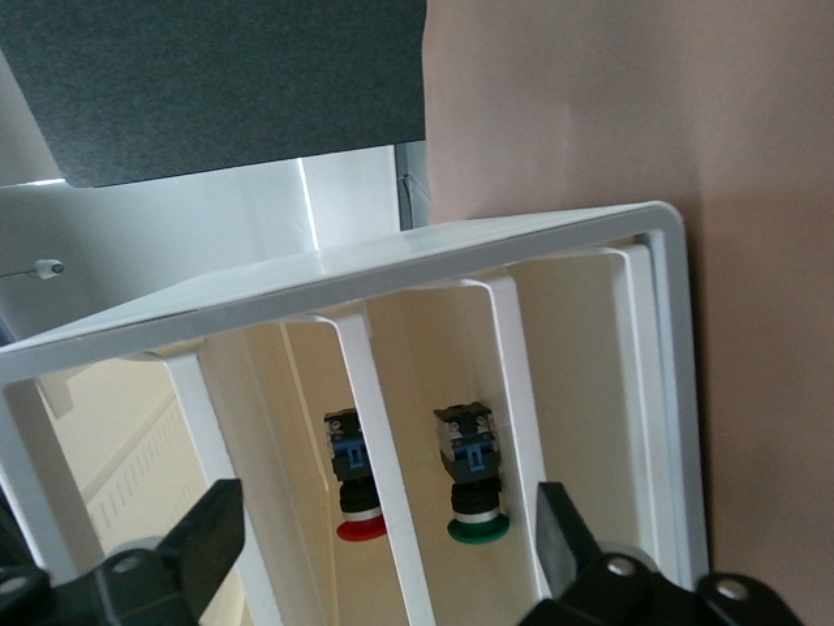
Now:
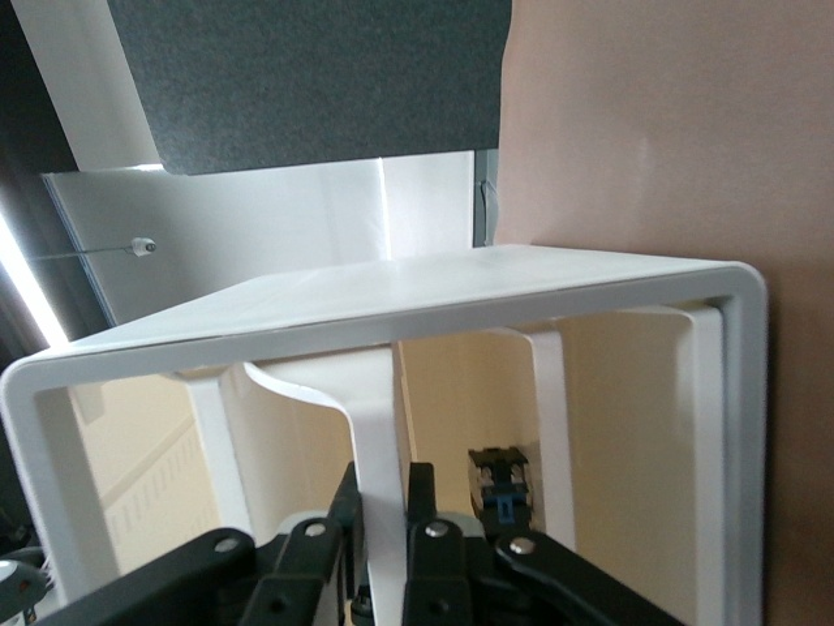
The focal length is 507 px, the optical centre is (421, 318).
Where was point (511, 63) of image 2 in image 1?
[430, 48]
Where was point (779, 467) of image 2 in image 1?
[708, 378]
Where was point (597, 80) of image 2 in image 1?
[516, 56]
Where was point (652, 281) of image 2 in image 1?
[589, 223]
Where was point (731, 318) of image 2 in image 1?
[657, 252]
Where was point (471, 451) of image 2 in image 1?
[436, 411]
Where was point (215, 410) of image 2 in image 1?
[196, 383]
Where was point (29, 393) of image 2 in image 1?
[0, 387]
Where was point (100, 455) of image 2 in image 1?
[74, 449]
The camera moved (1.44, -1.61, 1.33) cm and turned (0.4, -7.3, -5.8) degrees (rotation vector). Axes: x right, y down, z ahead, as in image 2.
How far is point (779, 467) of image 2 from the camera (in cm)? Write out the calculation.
Match in image 1: (708, 378)
Lens distortion: small
With the camera's turn undone = (708, 378) rotated by (-0.4, 7.3, 5.8) degrees = (792, 422)
Parallax in y = 422 − 467 = -45 px
Pixels from centre = 422 − 318 = 104 px
Depth = (focal length × move down − pixels from centre × move ahead) / parallax = (507 × (-1.61) − 104 × 1.33) / (-45) = (-816.27 − 138.32) / (-45) = -954.59 / (-45) = 21.2 cm
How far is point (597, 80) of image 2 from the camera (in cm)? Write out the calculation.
Match in image 1: (516, 56)
Lens distortion: small
With the camera's turn undone = (516, 56) rotated by (-0.4, 7.3, 5.8) degrees = (611, 66)
Parallax in x = 611 − 597 = 14 px
Pixels from centre = 611 − 421 = 190 px
Depth = (focal length × move right − pixels from centre × move ahead) / parallax = (507 × 1.44 − 190 × 1.33) / 14 = (730.08 − 252.7) / 14 = 477.38 / 14 = 34.1 cm
